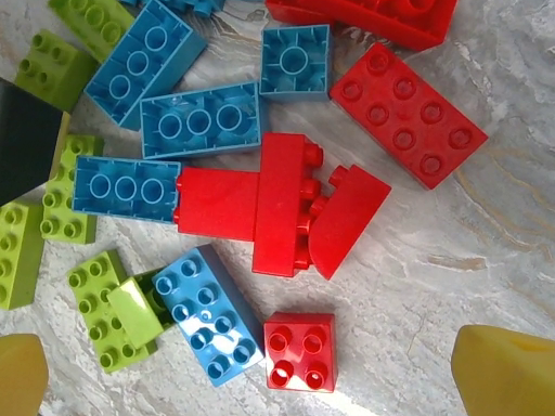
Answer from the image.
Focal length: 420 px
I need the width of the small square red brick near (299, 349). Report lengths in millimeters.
32
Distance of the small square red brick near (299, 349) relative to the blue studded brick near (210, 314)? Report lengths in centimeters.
4.6
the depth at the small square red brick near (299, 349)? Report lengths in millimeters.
196
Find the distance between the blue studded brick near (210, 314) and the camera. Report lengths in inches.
8.3
